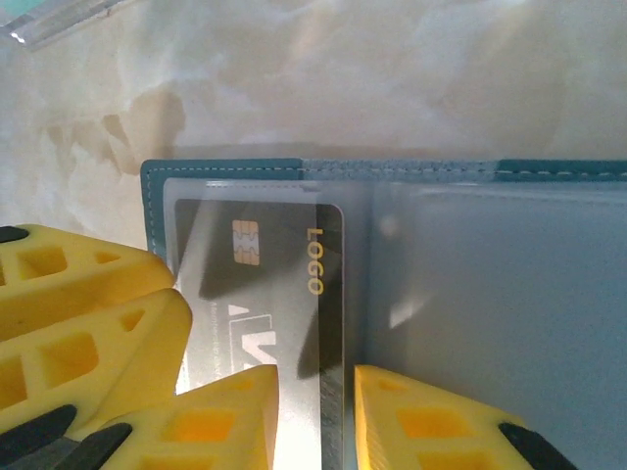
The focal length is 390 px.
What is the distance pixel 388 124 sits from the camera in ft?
0.28

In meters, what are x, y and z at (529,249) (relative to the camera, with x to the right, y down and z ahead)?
(0.042, 0.002, 0.074)

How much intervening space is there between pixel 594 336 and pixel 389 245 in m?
0.04

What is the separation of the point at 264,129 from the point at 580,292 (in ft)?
0.26

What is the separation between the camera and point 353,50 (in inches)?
3.45

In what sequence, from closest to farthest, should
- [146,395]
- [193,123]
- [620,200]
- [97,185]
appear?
[620,200]
[146,395]
[193,123]
[97,185]

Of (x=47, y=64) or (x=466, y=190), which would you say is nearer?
(x=466, y=190)

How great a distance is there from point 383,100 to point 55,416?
91mm

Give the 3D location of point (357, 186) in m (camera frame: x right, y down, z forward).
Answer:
(0.010, -0.012, 0.088)

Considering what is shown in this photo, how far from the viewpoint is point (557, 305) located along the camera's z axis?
0.239 ft

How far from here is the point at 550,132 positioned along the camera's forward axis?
0.07 metres

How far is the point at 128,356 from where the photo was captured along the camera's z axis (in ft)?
0.27

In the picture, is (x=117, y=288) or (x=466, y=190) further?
(x=117, y=288)

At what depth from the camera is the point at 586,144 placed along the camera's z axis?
2.75 inches

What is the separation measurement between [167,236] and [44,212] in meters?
0.09

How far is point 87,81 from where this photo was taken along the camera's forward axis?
0.14 m

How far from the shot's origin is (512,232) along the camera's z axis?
0.07 m
